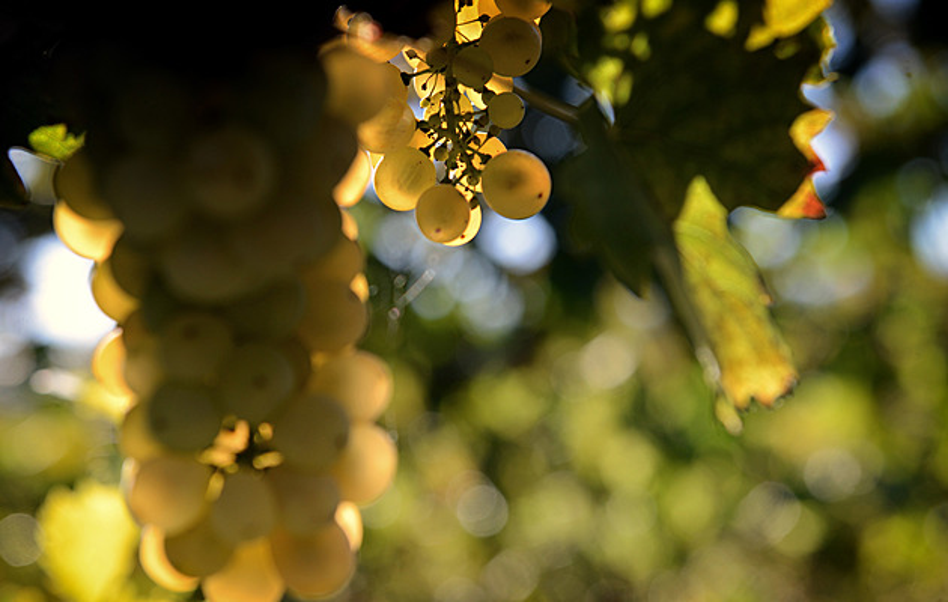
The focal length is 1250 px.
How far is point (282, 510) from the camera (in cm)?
21.8
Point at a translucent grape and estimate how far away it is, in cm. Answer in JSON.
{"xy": [229, 172], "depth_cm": 19.0}
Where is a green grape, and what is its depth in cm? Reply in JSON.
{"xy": [203, 267], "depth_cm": 19.5}
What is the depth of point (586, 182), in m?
0.260
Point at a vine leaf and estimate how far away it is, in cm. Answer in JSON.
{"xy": [732, 304], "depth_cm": 31.6}
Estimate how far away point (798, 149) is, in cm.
28.6
